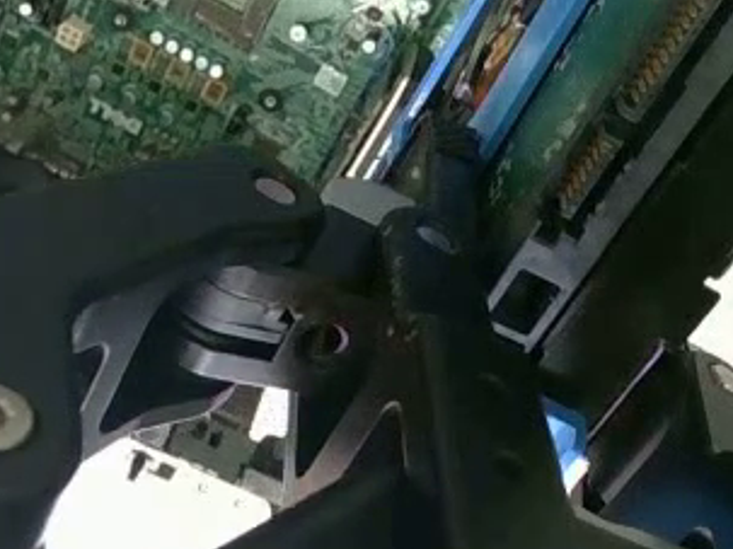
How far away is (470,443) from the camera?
0.266 feet

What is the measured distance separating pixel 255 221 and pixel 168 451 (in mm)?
283

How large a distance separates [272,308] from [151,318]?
1.3 centimetres

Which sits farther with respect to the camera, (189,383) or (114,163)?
(114,163)

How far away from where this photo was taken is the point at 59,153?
1.588 ft

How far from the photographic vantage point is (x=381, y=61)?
43.7 centimetres

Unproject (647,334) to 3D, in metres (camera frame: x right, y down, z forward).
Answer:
(0.039, 0.008, 0.129)

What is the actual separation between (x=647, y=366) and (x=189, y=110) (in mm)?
366

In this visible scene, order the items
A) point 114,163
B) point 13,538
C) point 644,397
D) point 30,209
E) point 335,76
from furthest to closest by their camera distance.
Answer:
point 114,163 > point 335,76 > point 644,397 > point 30,209 > point 13,538

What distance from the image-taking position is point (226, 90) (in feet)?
1.489

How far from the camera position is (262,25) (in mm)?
434

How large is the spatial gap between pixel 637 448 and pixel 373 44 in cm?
33.0

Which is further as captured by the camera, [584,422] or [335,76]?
[335,76]

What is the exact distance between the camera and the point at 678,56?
4.46 inches

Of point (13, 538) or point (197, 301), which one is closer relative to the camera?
point (13, 538)

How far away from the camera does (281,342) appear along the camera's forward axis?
11.0cm

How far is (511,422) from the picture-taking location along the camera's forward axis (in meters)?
0.086

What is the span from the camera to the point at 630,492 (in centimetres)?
11.7

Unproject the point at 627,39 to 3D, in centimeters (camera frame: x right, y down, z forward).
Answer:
(3.3, -3.0, 11.9)

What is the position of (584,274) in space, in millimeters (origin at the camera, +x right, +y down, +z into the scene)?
(30, 0, 128)

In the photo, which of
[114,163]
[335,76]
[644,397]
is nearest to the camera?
[644,397]
